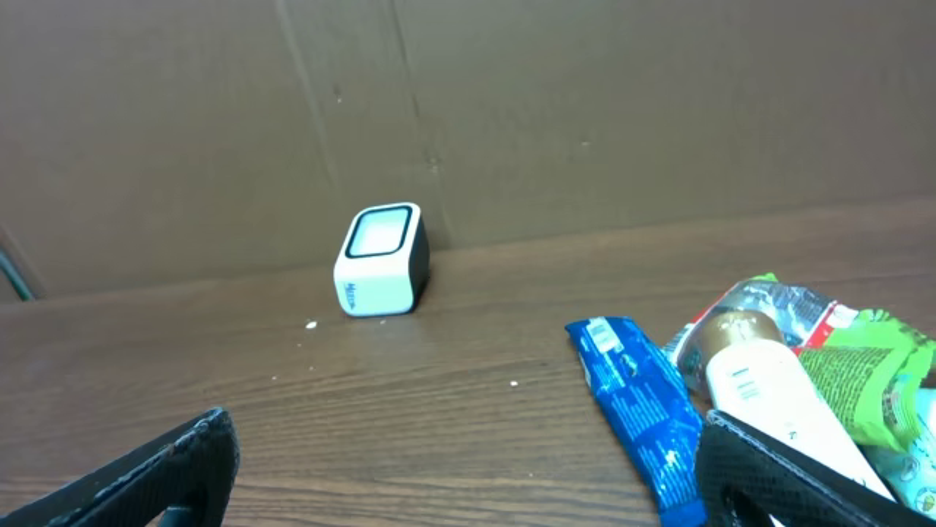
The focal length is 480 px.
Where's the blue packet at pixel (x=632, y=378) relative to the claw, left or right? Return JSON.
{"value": "right"}
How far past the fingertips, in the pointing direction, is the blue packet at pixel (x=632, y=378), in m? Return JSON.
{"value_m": 0.190}
